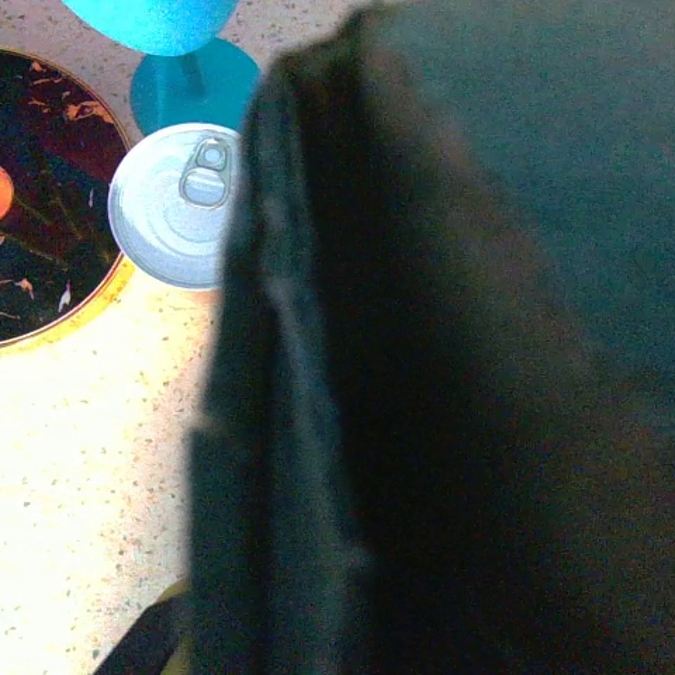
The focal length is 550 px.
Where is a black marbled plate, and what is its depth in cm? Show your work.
Position in the image: (11, 277)
Endpoints: (29, 56), (29, 333)
Size in pixels = 333 − 56 = 277 px
Physical size ≈ 14.1 cm
Distance from the camera = focal length × physical size / size in pixels = 550 × 14.1 / 277 = 28.0 cm
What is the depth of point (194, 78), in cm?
30.1
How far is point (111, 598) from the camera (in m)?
0.273
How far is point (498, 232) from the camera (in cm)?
21.0
